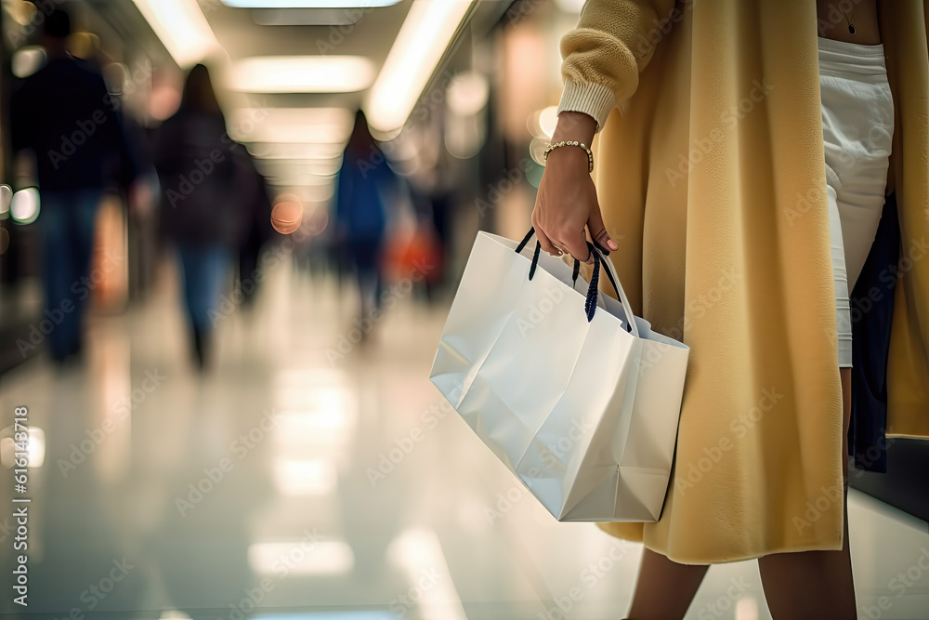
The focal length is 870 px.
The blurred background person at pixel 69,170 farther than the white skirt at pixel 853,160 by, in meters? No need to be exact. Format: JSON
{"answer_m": 2.4}
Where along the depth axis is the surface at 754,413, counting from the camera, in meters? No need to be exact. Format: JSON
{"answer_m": 1.3}
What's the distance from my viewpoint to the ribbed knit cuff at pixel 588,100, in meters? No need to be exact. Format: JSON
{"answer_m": 1.4}
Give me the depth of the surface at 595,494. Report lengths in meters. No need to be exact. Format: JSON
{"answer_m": 1.3}
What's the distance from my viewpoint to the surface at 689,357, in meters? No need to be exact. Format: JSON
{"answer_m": 1.3}
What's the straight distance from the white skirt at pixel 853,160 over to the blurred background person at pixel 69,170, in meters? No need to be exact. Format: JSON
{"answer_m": 3.4}
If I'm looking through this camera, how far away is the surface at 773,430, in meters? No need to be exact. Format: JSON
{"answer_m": 1.3}
